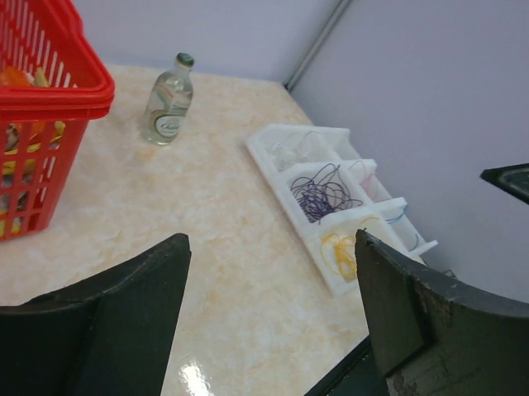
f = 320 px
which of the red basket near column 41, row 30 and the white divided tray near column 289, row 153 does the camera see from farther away The white divided tray
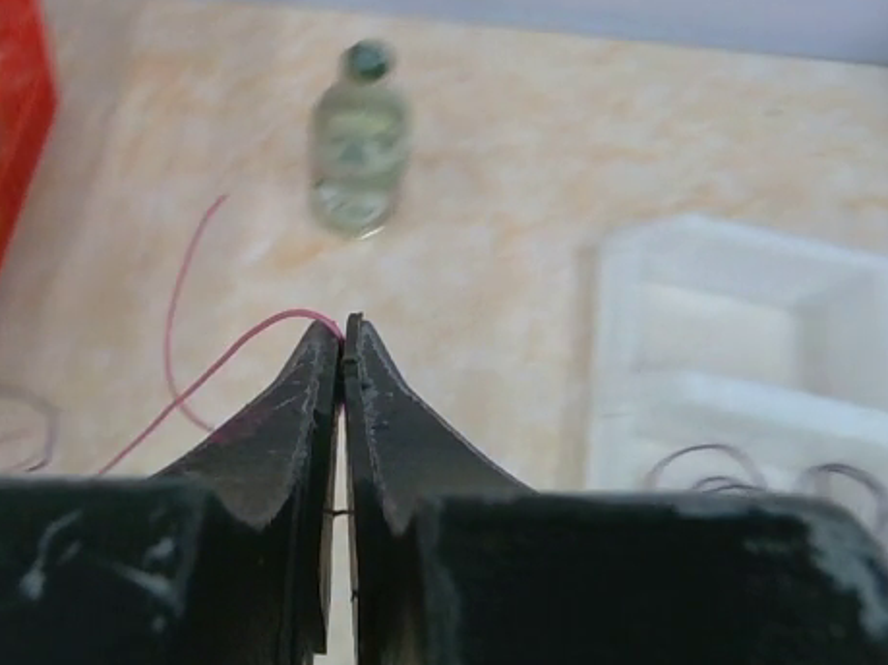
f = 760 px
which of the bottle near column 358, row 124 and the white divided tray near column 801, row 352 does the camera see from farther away The white divided tray
